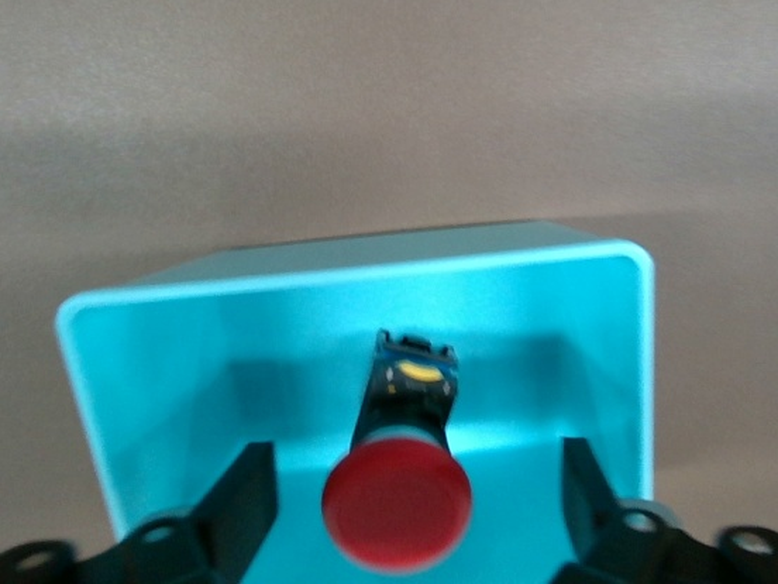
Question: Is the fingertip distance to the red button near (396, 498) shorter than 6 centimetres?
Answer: yep

